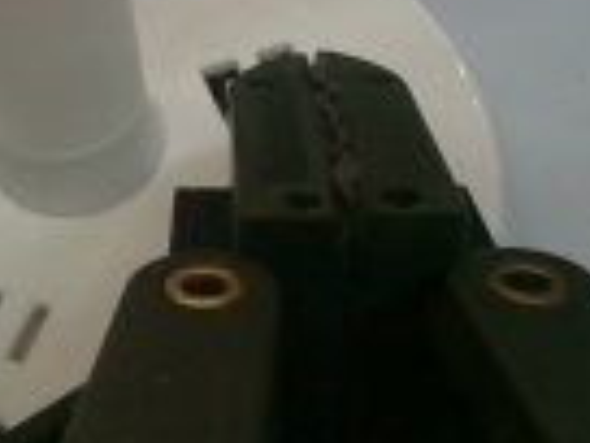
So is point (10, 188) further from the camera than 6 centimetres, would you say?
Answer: Yes.
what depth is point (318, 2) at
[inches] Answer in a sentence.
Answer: Point (318, 2) sits 5.8 inches from the camera.
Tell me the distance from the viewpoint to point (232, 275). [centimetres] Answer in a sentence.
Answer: Looking through the camera, point (232, 275) is about 7.4 centimetres away.
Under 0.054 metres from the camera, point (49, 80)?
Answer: No.
